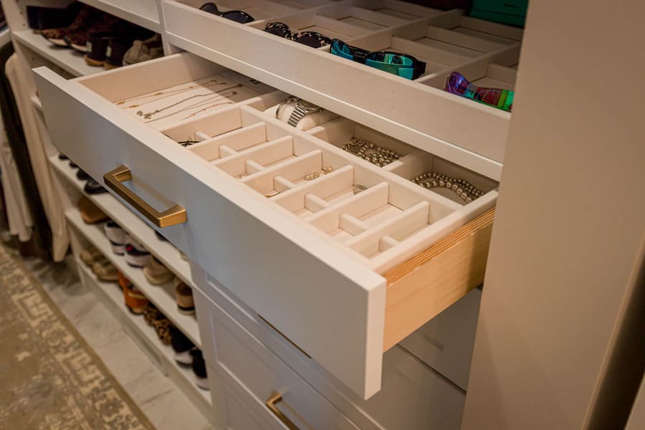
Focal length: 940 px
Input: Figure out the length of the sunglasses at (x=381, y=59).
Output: 13 cm
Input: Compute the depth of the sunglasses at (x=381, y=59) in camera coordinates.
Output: 131 cm
